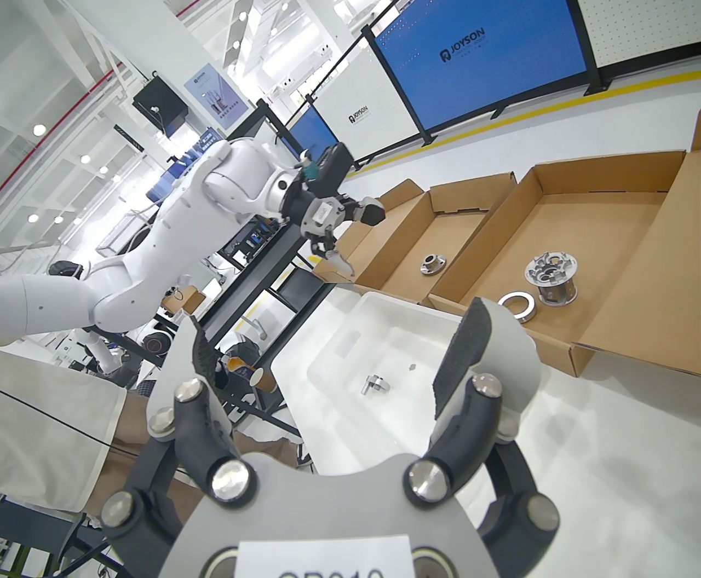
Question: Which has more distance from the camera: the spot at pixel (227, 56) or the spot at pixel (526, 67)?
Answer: spot at pixel (227, 56)

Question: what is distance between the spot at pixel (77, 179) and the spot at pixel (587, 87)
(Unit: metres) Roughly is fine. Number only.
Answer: 6.3

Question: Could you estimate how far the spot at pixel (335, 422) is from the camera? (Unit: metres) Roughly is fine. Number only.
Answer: 0.5

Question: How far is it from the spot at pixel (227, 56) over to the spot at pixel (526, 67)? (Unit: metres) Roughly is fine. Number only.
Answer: 4.1

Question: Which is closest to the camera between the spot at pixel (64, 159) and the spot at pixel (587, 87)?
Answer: spot at pixel (587, 87)

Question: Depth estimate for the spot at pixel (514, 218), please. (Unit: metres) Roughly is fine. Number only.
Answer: 0.5

